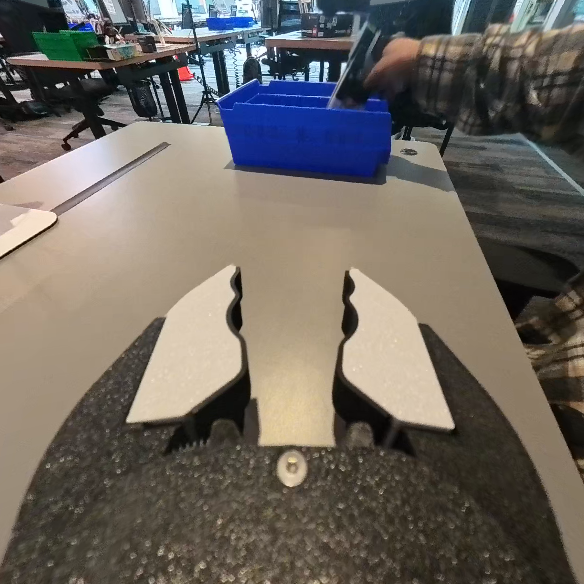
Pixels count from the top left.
what is distance of the grey table @ (219, 220) to the camera
About 37 cm.
The point at (530, 381) and the blue bin @ (307, 136): which one is nearer to the camera?
The point at (530, 381).
Depth order question: does the point at (367, 482) come after the point at (218, 95) going away from the camera?
No.
Measure the blue bin @ (307, 136) to the grey table @ (219, 220), straight line.
About 21 cm.
is the point at (305, 246) more distant from the lens than the point at (285, 122)
No.
Any idea how far the point at (367, 482) is from the point at (218, 95)?
About 419 cm.
Looking at this photo, what's the depth of the point at (274, 116)?
About 42 cm.
